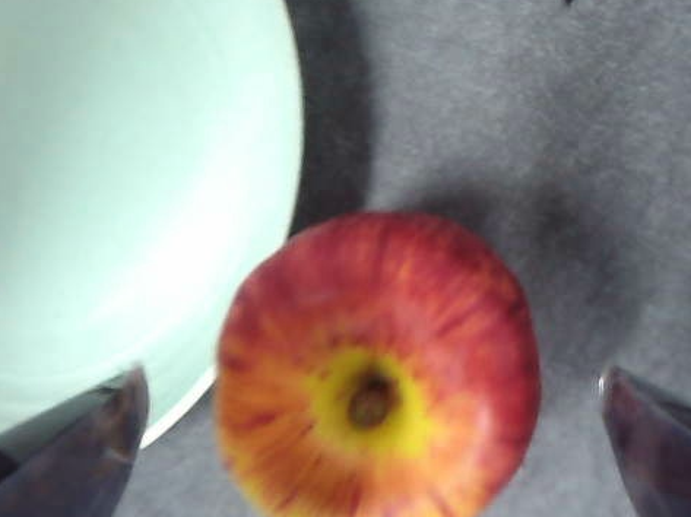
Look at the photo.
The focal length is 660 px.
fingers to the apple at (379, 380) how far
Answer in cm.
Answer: 1.2 centimeters
